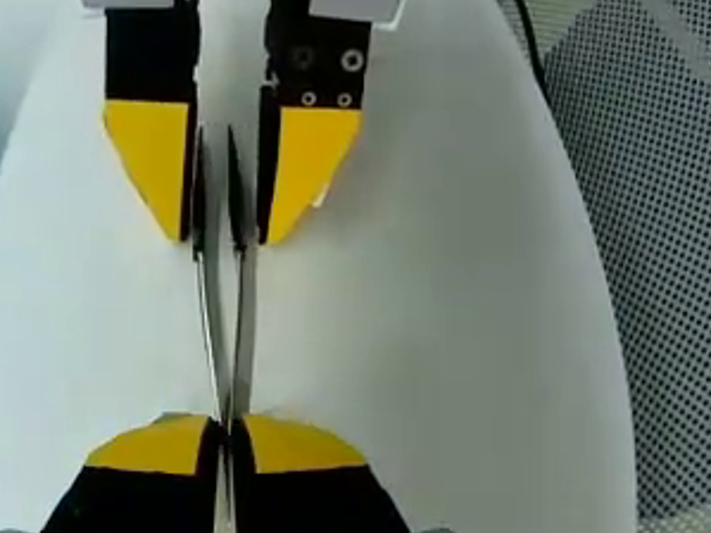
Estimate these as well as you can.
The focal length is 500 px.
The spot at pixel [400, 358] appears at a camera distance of 5.9 in.
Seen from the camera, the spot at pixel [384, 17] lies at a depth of 4.3 in.
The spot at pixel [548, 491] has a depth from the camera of 5.7 in.
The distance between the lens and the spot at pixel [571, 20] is 9.9 in.
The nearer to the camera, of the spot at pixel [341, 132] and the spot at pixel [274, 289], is the spot at pixel [341, 132].
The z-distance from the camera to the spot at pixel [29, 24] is 6.3 in.
